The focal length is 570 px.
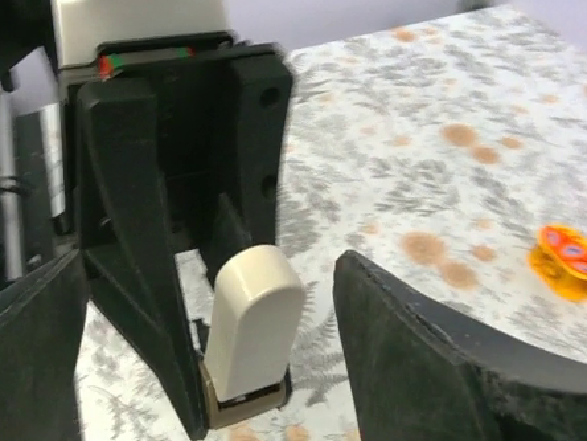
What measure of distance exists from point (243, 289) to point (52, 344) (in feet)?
0.179

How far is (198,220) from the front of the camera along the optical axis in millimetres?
228

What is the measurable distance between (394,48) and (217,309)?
2.352 feet

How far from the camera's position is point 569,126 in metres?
0.698

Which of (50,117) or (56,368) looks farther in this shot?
(50,117)

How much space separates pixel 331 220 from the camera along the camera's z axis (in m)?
0.588

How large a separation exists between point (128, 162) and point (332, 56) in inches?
26.30

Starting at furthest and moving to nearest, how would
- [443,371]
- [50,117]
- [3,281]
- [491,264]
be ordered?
[50,117]
[491,264]
[3,281]
[443,371]

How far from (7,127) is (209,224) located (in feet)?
1.884

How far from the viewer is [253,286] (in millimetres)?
153

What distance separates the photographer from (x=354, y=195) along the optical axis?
0.613 metres

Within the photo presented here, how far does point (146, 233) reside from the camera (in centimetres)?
18.0

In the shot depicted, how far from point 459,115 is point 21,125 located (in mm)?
542

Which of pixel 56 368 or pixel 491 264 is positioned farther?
pixel 491 264

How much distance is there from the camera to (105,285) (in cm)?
21.7

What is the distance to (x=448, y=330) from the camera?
95 millimetres

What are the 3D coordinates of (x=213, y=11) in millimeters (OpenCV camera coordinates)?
(-27, -69, 185)

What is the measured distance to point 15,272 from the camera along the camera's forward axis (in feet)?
1.719

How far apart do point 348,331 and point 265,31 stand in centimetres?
75.9

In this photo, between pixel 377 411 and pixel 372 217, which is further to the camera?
pixel 372 217

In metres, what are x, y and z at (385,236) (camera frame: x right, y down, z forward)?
(0.086, 0.015, 0.576)

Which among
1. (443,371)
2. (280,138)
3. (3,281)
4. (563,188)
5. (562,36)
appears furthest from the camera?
(562,36)

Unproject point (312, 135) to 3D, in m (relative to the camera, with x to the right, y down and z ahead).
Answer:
(0.020, -0.100, 0.678)
